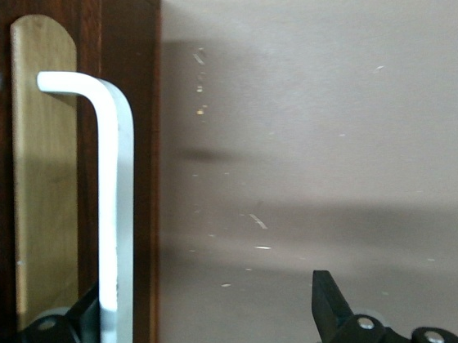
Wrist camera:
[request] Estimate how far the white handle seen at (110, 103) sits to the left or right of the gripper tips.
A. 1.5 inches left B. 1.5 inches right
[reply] A.
